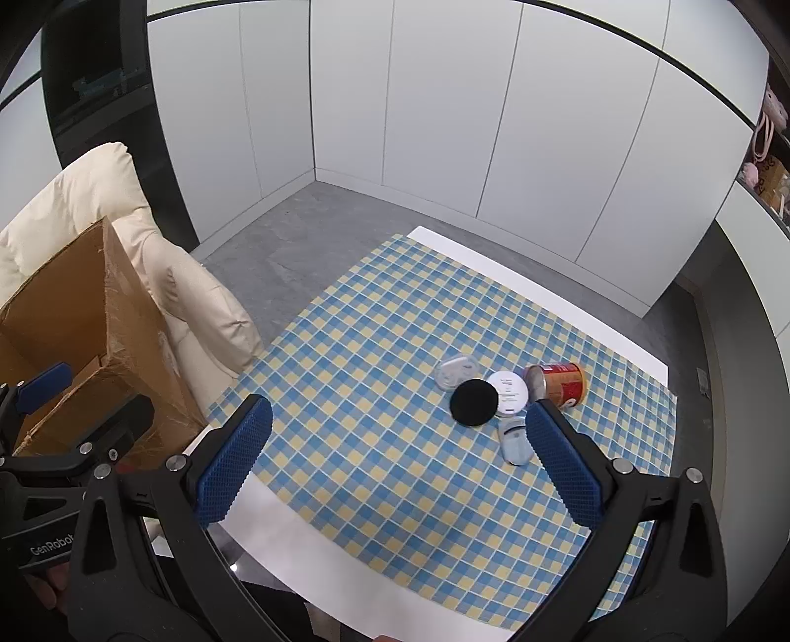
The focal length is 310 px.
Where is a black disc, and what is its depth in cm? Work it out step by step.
Location: (475, 400)
Edges: (456, 420), (492, 385)
Span in pixels = √((492 − 456)² + (420 − 385)²) = 50 px
Actual span ≈ 5.4 cm
Depth = focal length × actual span / span in pixels = 310 × 5.4 / 50 = 33.5 cm
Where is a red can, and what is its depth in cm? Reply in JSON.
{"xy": [561, 384], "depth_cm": 29.3}
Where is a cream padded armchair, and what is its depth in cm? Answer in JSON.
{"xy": [215, 340], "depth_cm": 33.4}
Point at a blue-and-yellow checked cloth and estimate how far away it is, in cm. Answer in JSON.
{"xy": [366, 451], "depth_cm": 28.9}
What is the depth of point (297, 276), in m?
1.052
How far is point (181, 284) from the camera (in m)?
0.331
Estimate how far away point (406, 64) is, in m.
0.860
